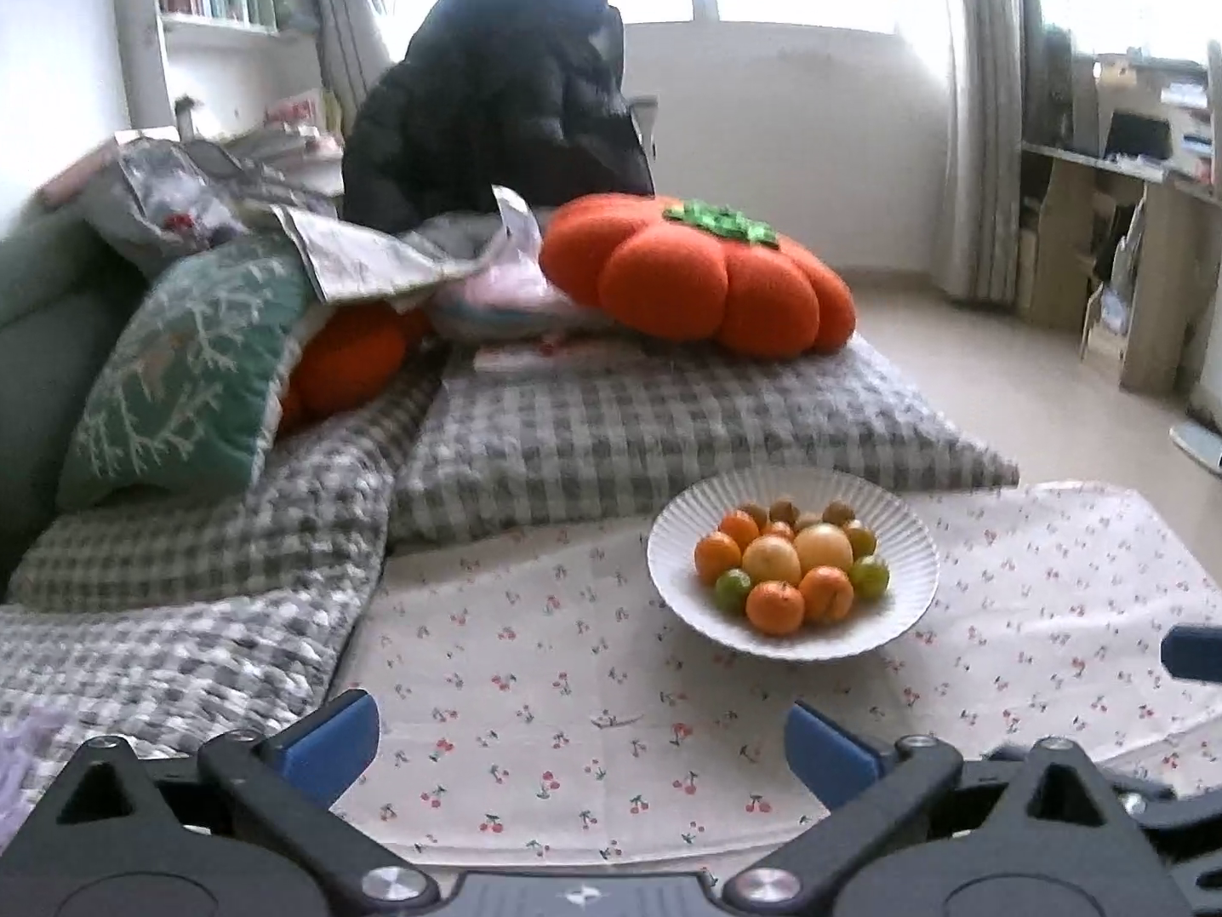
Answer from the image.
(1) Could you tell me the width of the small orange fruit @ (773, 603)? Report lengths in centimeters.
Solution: 3.8
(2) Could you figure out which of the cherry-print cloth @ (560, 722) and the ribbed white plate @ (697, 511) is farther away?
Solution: ribbed white plate
